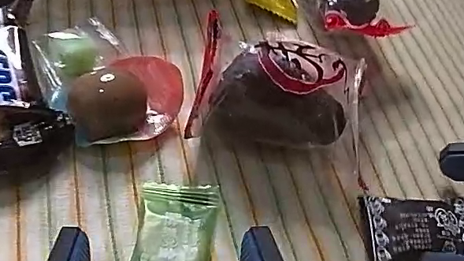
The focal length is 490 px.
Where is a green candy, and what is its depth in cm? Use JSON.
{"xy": [172, 259], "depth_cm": 13.9}
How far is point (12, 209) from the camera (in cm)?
14.3
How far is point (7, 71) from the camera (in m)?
0.154
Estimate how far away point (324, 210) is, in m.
0.163
